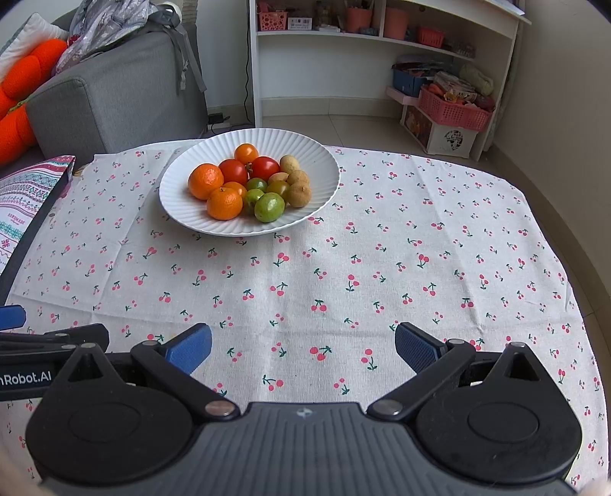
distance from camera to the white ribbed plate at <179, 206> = 28.4 cm
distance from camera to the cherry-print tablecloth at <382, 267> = 28.4 cm
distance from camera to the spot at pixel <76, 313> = 23.6 cm
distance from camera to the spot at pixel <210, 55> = 93.2 cm
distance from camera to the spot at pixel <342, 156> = 40.5 cm
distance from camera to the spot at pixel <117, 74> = 38.2 cm
